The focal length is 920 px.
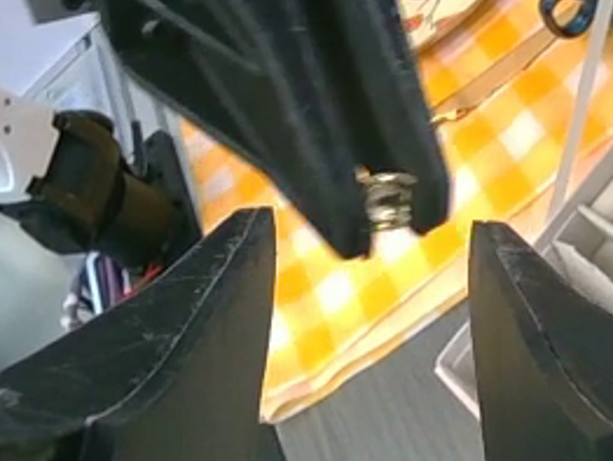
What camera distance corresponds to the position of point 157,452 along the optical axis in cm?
7.7

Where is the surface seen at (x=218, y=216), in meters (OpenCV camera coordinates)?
(-0.064, -0.012, 0.697)

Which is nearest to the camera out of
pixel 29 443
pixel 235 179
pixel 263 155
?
pixel 29 443

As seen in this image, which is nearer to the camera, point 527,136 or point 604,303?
point 604,303

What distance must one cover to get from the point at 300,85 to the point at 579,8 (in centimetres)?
43.1

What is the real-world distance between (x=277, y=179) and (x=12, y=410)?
0.362 ft

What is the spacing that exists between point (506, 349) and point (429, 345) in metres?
0.444

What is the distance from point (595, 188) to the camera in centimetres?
41.9

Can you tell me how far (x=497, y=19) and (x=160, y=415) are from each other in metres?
0.554

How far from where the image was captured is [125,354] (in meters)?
0.090

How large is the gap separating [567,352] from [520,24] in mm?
523

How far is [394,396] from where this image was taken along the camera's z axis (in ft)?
1.780

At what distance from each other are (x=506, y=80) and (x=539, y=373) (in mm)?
508

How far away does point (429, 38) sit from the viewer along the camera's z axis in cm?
61.1

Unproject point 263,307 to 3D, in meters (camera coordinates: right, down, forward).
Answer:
(-0.006, 0.011, 0.138)

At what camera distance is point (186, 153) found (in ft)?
2.476

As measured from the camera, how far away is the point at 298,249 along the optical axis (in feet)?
2.054

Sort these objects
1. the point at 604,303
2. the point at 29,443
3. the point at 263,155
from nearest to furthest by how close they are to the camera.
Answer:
1. the point at 29,443
2. the point at 263,155
3. the point at 604,303

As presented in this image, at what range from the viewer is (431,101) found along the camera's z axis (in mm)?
601

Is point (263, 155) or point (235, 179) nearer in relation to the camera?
point (263, 155)

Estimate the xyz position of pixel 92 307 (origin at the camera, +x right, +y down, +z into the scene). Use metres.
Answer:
(-0.169, 0.060, 0.759)

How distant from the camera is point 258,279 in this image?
13.1cm
